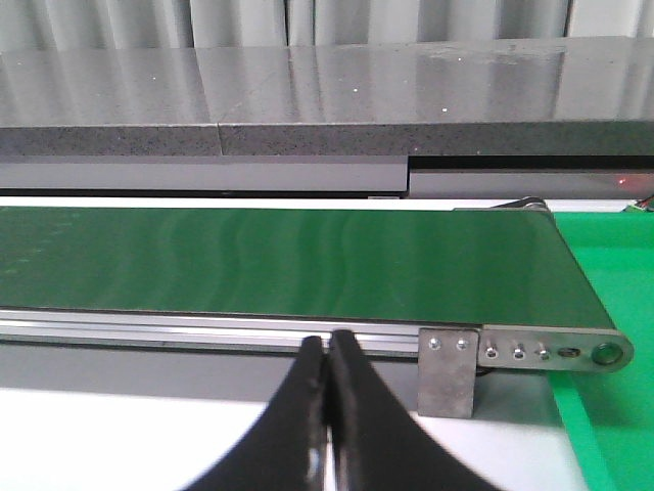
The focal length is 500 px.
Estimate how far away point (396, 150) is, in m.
0.540
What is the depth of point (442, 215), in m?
0.397
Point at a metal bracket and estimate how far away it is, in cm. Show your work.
Pixel: (446, 350)
Edges: (419, 371), (475, 373)
Size in the image = sqrt((475 - 419)^2 + (373 - 371)^2) = 56 px
Actual size ≈ 3.2 cm
Distance from the camera = focal length * actual size / size in the image = 500 * 3.2 / 56 = 28.6 cm
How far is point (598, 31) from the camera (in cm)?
91.1
